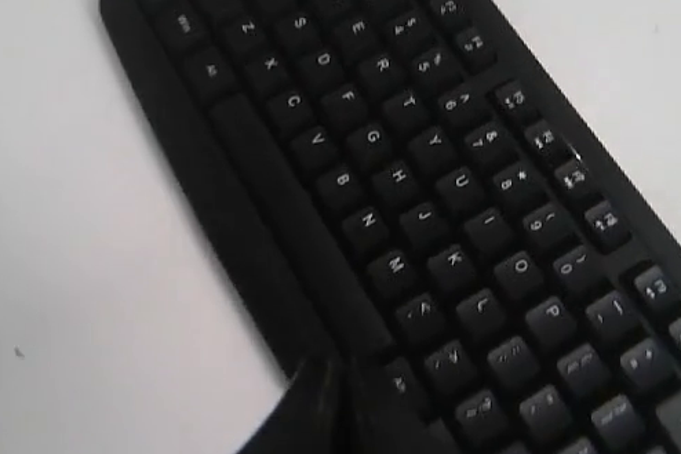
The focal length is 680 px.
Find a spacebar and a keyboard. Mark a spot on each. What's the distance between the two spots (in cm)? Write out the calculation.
Spacebar: pixel (316, 258), depth ≈ 24.4 cm
Keyboard: pixel (408, 203), depth ≈ 25.0 cm
Offset across the image ≈ 3.9 cm
Depth offset = 25.0 - 24.4 = 0.6 cm
Straight-line distance = sqrt(offset across the image^2 + depth offset^2) = sqrt(3.9^2 + 0.6^2) = 3.9 cm
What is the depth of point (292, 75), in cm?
26.8
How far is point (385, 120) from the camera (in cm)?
26.0
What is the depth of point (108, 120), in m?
0.281
